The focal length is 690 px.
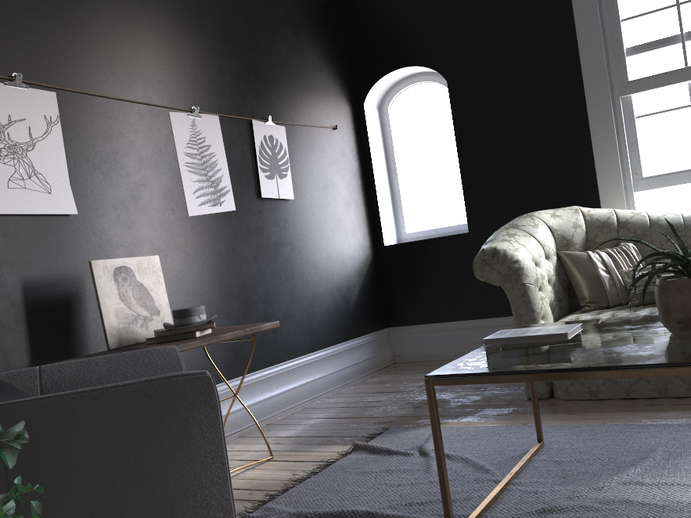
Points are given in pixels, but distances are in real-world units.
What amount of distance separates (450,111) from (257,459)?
3853mm

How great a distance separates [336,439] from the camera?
385 cm

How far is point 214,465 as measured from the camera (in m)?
1.26

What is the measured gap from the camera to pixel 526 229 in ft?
14.7

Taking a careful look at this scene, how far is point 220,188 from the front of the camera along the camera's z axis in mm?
4675

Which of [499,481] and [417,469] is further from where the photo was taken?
[417,469]

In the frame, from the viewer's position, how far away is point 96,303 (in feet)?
12.2

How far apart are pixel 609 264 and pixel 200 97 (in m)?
2.86

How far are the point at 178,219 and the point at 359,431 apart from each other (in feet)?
5.56

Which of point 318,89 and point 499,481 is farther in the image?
point 318,89

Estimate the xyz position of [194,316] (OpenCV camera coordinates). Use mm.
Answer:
(-735, 281, 3392)

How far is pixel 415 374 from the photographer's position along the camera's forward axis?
5597 millimetres

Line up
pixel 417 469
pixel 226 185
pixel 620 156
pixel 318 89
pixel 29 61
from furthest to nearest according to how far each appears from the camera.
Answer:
pixel 318 89, pixel 620 156, pixel 226 185, pixel 29 61, pixel 417 469

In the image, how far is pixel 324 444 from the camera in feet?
12.4

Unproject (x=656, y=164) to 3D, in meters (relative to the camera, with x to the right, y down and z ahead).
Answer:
(2.31, -0.70, 5.13)

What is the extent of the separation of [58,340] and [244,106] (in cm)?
226

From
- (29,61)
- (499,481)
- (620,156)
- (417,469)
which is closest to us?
(499,481)

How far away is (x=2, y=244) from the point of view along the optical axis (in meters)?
3.30

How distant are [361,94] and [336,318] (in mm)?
2132

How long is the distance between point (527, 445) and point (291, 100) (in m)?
3.43

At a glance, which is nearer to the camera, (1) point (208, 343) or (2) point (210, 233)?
(1) point (208, 343)

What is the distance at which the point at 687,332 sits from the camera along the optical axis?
211 cm

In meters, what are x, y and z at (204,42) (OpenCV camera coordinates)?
(-0.95, -1.46, 4.74)
